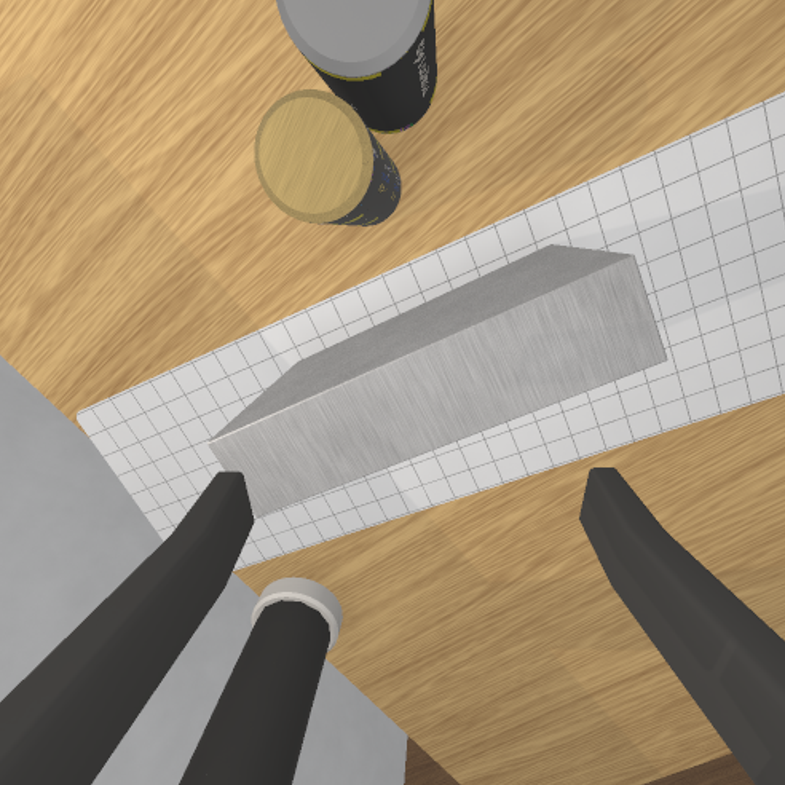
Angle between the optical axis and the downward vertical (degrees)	23
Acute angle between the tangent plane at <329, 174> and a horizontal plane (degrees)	0
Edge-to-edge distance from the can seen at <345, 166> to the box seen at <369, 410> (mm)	67
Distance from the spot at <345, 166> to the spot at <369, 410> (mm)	110
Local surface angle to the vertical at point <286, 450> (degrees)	90
